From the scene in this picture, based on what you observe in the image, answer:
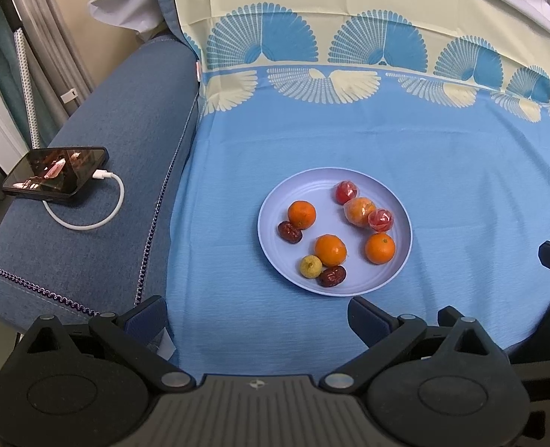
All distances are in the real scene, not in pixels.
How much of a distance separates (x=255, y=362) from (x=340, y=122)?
43.9 centimetres

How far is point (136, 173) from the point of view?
1.022 ft

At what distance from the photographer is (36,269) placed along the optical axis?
0.18 m

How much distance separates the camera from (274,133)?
50.0 centimetres

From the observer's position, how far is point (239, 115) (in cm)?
54.6

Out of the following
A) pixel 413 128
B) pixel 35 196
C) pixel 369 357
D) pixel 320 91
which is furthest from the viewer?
pixel 320 91

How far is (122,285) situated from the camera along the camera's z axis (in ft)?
0.82

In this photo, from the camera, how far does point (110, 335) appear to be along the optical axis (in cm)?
7.3

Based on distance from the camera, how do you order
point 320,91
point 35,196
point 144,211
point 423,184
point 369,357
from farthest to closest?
point 320,91 → point 423,184 → point 144,211 → point 35,196 → point 369,357

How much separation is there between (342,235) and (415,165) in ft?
0.67

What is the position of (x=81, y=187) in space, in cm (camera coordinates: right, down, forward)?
(-18.7, -3.7, 22.2)

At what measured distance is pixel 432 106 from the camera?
52.1cm

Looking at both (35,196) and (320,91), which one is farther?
(320,91)

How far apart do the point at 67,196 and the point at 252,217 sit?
241mm

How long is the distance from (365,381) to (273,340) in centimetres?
24.2

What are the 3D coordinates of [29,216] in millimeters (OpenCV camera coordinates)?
(-258, -10, 209)

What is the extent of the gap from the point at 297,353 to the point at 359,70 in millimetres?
635

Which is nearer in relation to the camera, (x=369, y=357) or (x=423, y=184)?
(x=369, y=357)

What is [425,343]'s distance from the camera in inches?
3.21

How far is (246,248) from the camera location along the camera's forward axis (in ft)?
1.17

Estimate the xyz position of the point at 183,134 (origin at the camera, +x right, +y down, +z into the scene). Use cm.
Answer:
(-16.4, -16.1, 46.7)

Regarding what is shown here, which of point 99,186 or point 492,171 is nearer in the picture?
point 99,186

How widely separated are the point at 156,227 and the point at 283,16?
541 millimetres
